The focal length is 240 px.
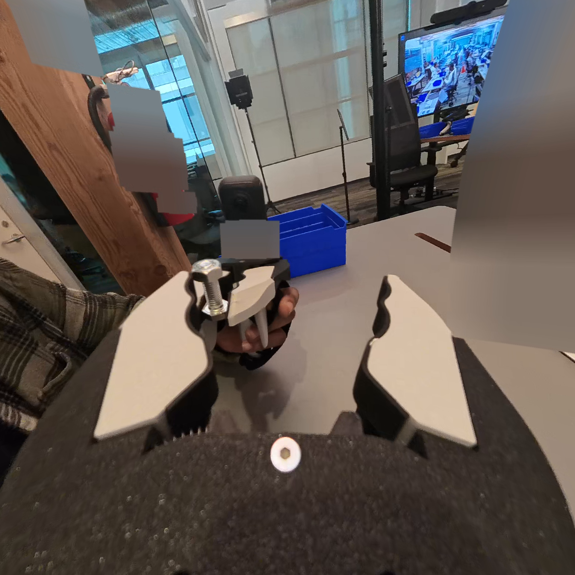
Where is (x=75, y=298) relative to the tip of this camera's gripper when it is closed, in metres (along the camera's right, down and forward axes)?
(-0.335, 0.027, 0.238)

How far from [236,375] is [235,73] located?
3.58 metres

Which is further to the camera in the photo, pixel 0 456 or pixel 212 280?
pixel 0 456

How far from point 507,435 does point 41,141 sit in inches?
35.65

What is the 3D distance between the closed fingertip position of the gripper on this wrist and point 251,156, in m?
4.99

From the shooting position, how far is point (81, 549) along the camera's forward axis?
3.8 cm

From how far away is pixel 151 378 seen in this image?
0.07 meters

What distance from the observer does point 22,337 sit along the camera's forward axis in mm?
297

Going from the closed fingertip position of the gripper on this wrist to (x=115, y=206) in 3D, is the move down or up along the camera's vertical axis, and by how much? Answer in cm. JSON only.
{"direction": "up", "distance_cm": 21.1}

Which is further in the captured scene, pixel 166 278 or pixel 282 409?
pixel 166 278

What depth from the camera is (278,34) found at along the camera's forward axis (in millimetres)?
3872

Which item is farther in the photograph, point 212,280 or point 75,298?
point 75,298

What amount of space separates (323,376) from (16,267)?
440 mm

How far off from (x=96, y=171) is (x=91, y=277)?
3392 millimetres

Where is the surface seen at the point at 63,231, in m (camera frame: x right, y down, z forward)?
(-0.718, -0.178, 0.774)

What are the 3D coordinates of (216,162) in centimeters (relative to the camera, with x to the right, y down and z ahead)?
(-126.0, -221.8, 429.0)

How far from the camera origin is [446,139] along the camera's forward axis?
2035 millimetres

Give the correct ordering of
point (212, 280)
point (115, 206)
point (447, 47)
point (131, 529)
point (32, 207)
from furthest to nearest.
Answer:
point (447, 47) → point (32, 207) → point (115, 206) → point (212, 280) → point (131, 529)

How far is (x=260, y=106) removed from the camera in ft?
14.09

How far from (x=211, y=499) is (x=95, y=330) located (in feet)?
1.48

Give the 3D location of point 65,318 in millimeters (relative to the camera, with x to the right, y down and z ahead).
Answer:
(-334, 46, 363)

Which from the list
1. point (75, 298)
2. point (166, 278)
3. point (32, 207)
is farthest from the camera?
point (32, 207)

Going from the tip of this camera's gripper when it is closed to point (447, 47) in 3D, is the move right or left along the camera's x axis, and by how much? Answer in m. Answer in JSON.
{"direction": "right", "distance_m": 2.073}

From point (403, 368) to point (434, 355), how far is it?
13 mm

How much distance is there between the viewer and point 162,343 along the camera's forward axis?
0.08 meters

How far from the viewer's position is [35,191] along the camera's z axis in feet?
2.22

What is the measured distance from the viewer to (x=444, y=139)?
2077 mm
